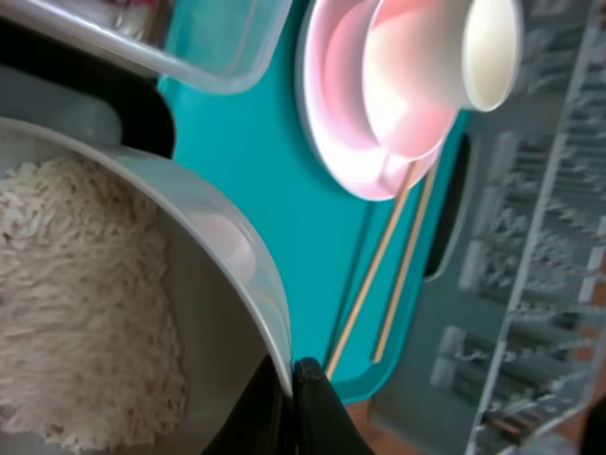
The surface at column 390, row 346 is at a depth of 41.5 centimeters.
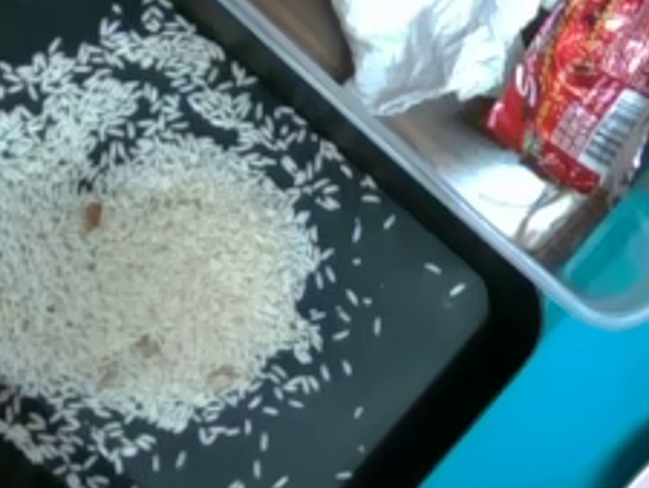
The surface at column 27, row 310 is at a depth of 35.8 centimeters.
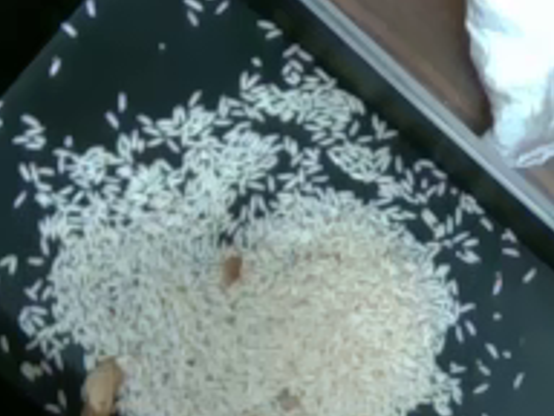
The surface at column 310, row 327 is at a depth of 36.1 centimeters.
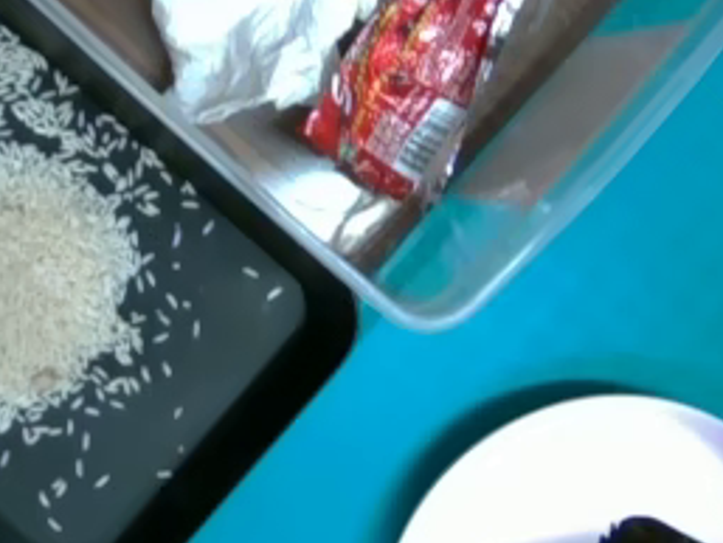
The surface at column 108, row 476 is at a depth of 35.6 centimeters.
